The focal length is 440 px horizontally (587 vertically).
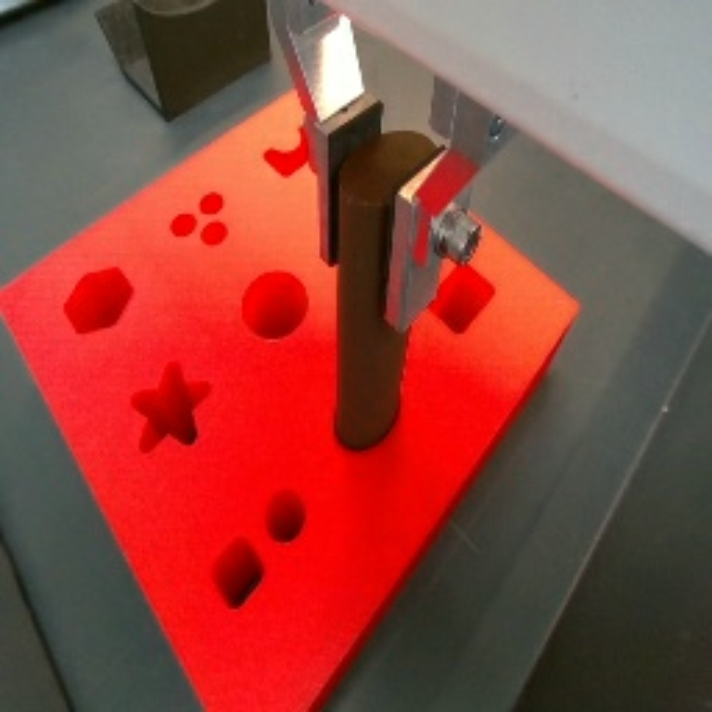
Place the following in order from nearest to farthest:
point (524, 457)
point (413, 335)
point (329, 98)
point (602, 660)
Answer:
point (329, 98)
point (602, 660)
point (413, 335)
point (524, 457)

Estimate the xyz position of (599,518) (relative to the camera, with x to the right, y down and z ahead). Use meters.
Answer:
(0.138, 0.066, 0.236)

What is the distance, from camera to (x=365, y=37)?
1.495 feet

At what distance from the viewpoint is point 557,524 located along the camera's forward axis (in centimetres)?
23.5

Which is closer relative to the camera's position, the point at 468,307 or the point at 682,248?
the point at 468,307

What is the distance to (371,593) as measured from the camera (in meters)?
0.17

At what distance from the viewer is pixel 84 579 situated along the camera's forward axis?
0.22 m

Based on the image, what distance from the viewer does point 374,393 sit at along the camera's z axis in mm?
178

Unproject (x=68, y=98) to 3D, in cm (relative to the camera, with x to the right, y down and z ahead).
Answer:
(-26.0, -18.2, 40.1)

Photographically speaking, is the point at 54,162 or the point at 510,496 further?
the point at 54,162

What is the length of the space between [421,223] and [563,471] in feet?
0.61

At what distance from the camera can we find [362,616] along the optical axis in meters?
0.17

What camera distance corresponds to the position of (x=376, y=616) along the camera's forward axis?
0.594 ft

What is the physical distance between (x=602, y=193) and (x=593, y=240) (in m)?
0.05

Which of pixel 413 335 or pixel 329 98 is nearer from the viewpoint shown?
pixel 329 98

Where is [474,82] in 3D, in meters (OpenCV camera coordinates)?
(0.021, -0.035, 0.073)

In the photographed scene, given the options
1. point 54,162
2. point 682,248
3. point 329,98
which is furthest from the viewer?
point 54,162

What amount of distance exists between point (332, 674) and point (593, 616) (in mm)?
124

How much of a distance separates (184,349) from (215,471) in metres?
0.06

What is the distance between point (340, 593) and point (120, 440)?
4.43 inches

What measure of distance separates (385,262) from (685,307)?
0.28 m

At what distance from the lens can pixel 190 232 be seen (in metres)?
0.27

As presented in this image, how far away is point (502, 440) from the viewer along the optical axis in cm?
25.6
